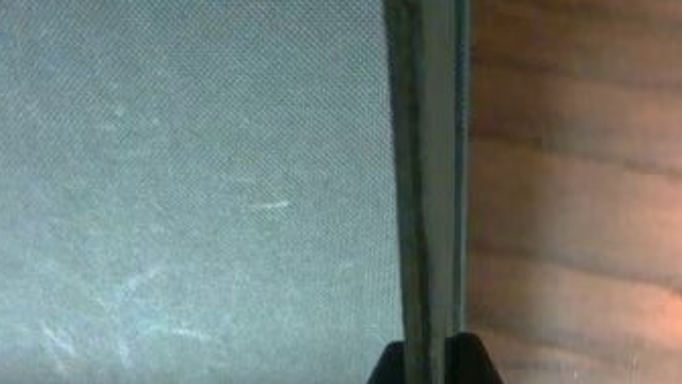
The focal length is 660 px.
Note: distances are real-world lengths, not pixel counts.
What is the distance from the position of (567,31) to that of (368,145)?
0.140 feet

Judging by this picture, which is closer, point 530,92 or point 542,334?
point 530,92

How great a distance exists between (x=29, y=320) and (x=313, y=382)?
69 millimetres

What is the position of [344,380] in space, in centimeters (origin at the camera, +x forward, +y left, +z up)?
(15.5, -0.1, -4.3)

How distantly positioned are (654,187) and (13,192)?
0.134m

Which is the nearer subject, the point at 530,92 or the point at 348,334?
the point at 530,92

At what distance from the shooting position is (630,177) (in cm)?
12.1

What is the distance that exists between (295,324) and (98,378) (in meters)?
0.055

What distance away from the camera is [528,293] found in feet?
0.453

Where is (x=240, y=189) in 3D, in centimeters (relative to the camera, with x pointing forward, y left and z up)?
(13.8, 2.0, 0.1)

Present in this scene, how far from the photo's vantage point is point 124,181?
5.65 inches

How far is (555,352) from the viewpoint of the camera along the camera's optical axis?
5.63 inches

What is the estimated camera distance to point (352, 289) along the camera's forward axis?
144mm

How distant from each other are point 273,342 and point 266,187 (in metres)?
0.039

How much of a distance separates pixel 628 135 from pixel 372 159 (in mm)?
49

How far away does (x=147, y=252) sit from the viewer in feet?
0.495

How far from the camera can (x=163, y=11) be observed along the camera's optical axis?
0.407 feet

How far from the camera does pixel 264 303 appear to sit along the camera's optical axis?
0.150 m

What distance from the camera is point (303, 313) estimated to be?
14.9 centimetres

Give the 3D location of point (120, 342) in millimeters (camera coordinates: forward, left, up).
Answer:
(164, 51, -35)

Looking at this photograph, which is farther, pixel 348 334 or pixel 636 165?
pixel 348 334
